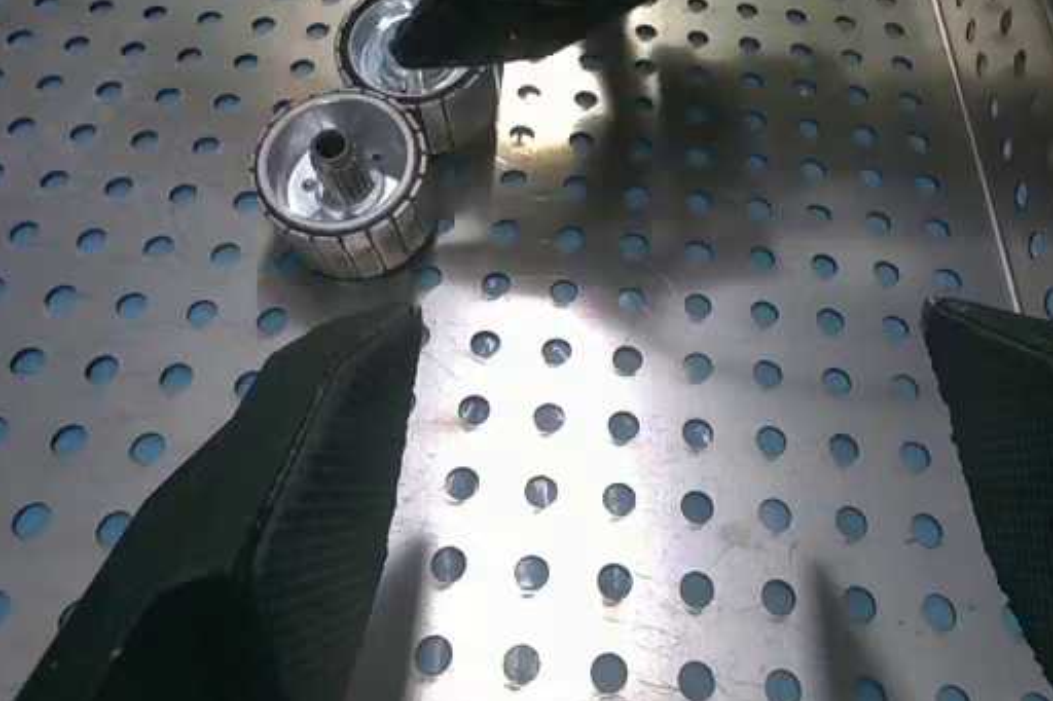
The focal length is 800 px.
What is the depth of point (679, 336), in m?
0.176
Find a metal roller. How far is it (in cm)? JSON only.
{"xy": [342, 161], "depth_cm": 15.8}
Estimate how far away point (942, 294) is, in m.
0.188
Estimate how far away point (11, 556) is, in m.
0.139
